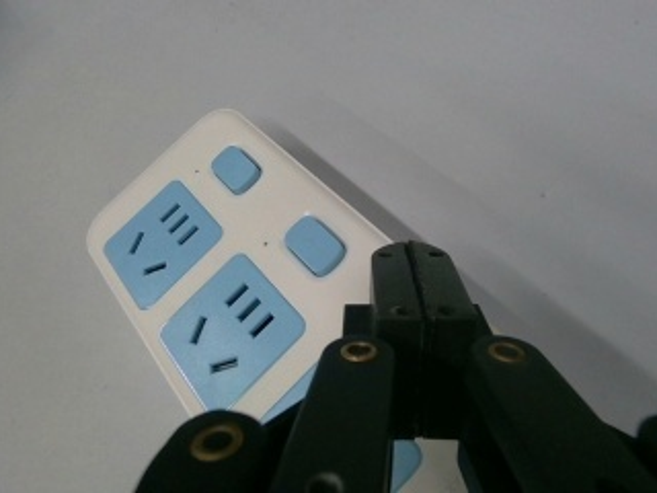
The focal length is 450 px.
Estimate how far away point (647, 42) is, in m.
0.150
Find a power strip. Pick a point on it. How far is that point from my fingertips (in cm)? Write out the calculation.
Where the fingertips would meet: at (395, 272), depth: about 11.2 cm
Power strip: at (233, 247), depth: about 13.1 cm
Ahead = object depth - fingertip depth = 13.1 - 11.2 = 1.9 cm
Right of the fingertips: about -4.6 cm
Down from the fingertips: about -0.6 cm
Distance = sqrt(ahead^2 + right^2 + down^2) = sqrt(1.9^2 + (-4.6)^2 + (-0.6)^2) = 5.0 cm
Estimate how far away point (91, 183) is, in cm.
20.7
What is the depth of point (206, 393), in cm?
11.6
